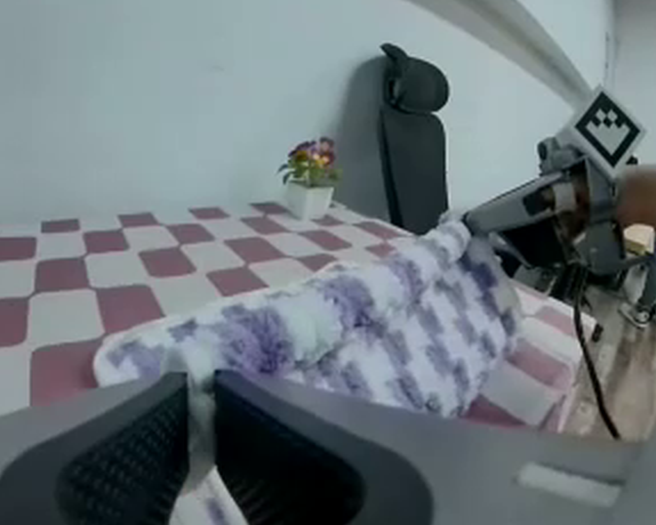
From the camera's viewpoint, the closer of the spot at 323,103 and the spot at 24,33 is the spot at 24,33.
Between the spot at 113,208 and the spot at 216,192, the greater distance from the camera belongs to the spot at 216,192.
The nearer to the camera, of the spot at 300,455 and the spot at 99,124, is the spot at 300,455.
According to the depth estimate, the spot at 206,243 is 49.9 cm from the camera.
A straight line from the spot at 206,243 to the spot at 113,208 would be 23.0 cm long.
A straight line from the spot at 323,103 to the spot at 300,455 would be 85.0 cm long.
